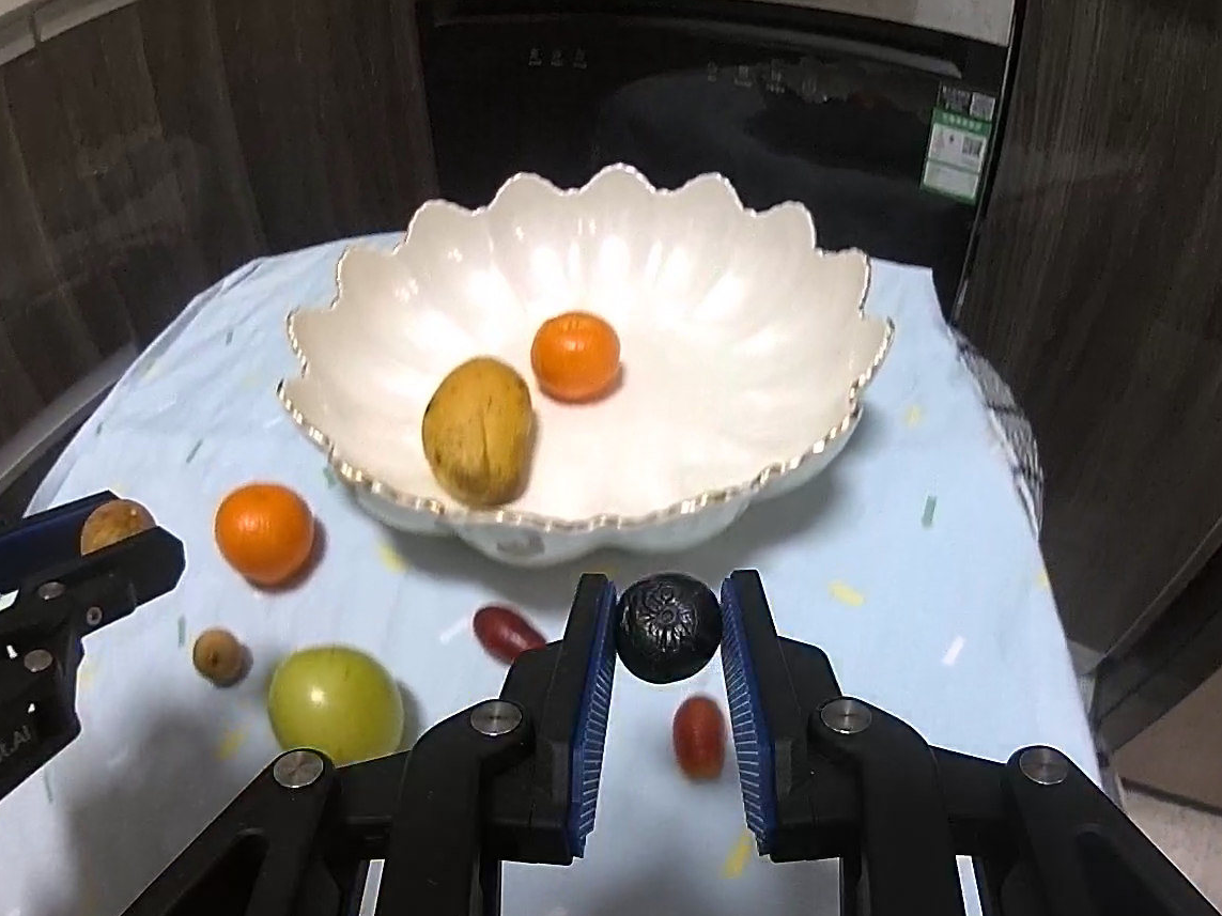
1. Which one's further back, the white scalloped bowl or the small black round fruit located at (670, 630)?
The white scalloped bowl
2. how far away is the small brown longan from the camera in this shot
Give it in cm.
20.7 cm
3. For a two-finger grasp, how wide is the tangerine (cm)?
4.4 cm
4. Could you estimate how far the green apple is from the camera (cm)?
17.3 cm
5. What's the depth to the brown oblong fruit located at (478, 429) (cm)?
27.1 cm
